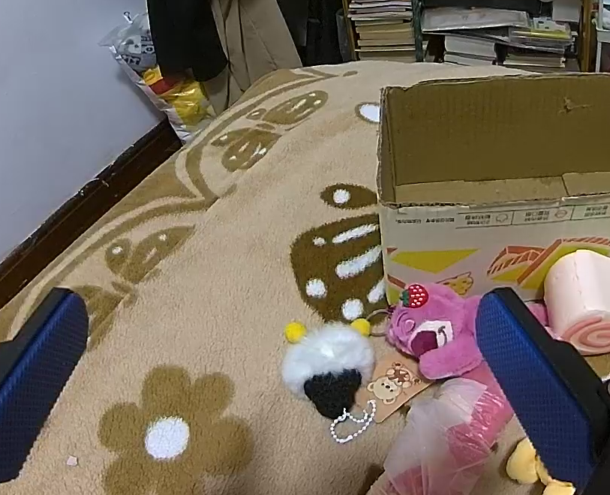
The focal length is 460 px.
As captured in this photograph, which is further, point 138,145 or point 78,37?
point 138,145

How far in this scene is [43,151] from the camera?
1085 mm

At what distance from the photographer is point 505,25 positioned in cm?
105.3

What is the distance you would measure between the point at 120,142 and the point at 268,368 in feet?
3.86

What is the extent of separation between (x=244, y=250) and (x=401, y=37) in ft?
3.10

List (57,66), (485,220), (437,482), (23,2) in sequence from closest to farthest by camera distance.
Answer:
(437,482), (485,220), (23,2), (57,66)

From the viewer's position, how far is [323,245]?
1.327 feet

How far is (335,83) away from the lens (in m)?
0.65

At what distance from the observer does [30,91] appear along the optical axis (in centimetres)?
99.9

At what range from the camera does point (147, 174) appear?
4.609 feet

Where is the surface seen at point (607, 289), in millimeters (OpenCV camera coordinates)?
(193, 36, 253)

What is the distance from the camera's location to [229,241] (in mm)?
431

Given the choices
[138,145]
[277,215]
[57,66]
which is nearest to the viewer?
[277,215]

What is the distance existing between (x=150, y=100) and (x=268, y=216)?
1.09 m

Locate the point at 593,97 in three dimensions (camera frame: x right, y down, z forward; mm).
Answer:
(255, -117, 332)

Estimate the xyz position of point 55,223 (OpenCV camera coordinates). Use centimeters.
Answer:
(-69.5, -4.2, 116.8)

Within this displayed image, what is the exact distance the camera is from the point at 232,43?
1.19m

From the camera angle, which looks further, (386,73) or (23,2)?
(23,2)

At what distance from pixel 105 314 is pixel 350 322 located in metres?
0.23

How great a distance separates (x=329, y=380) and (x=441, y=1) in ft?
3.79

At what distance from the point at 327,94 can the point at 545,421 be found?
23.68 inches

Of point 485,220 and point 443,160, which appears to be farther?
point 443,160

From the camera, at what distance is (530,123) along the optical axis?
1.188ft
